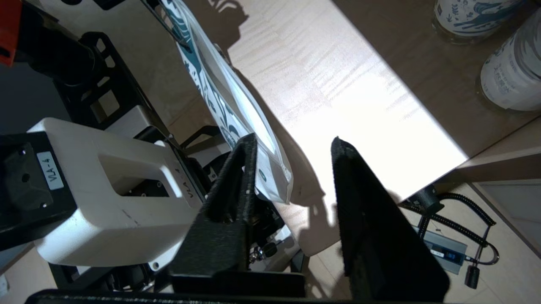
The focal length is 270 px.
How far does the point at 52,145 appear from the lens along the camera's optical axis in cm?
26.3

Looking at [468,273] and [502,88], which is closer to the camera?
[502,88]

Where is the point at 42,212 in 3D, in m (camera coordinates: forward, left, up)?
(0.226, 0.193, -0.051)

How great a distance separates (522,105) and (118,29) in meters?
1.790

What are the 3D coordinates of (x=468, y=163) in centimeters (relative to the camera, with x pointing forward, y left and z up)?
(27.8, -20.3, -1.2)

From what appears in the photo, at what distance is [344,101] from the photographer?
326mm

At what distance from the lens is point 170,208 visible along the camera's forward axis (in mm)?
382

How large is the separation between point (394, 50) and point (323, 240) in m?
0.236

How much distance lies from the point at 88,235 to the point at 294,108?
0.256 meters

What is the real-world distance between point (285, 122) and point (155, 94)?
123.7 centimetres

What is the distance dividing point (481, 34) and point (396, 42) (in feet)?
0.264

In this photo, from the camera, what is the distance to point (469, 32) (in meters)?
0.268

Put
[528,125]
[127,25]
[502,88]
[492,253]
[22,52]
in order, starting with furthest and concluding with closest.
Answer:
[127,25]
[492,253]
[22,52]
[528,125]
[502,88]

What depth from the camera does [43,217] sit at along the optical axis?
0.225m

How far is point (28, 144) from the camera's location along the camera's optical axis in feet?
0.824

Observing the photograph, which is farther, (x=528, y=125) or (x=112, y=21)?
(x=112, y=21)

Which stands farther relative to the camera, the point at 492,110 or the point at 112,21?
the point at 112,21

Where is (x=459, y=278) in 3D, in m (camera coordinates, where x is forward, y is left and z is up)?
(0.907, -0.632, -0.428)

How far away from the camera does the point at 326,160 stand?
1.058 ft

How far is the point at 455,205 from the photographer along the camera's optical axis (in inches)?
36.64

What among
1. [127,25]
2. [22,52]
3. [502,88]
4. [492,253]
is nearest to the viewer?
[502,88]

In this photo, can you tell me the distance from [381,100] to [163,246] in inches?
15.00

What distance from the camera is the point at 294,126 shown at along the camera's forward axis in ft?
1.110
